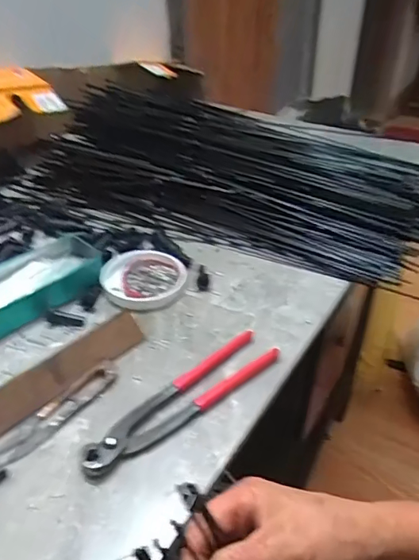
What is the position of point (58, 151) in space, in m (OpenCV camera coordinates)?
(-0.241, -0.205, 0.800)

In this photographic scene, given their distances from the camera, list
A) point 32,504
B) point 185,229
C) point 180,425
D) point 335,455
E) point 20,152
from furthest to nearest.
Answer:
point 335,455, point 20,152, point 185,229, point 180,425, point 32,504

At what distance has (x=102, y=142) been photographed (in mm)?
760

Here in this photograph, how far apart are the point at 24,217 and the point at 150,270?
224 millimetres

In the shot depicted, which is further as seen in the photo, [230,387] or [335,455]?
[335,455]

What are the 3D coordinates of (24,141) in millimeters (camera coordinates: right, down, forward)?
(-299, -223, 810)

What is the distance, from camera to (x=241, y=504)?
313 millimetres

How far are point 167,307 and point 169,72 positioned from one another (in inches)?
26.71

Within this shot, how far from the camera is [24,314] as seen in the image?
1.656 feet

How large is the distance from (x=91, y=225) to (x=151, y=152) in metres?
0.149

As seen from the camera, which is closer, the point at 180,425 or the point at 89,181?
the point at 180,425

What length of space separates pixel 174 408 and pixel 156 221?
1.076ft

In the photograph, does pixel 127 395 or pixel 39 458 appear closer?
pixel 39 458

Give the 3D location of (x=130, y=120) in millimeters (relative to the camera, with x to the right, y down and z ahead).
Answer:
(-122, -246, 777)

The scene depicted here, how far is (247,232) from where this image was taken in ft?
2.122

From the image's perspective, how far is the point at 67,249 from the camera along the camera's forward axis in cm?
58.7

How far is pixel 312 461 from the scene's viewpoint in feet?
4.187

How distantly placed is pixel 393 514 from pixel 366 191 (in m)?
0.415

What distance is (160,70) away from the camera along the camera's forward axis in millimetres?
1033

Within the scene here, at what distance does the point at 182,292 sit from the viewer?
1.796 ft

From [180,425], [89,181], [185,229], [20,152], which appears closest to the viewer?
[180,425]

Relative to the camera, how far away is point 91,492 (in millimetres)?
368

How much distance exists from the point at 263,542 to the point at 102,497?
5.41 inches
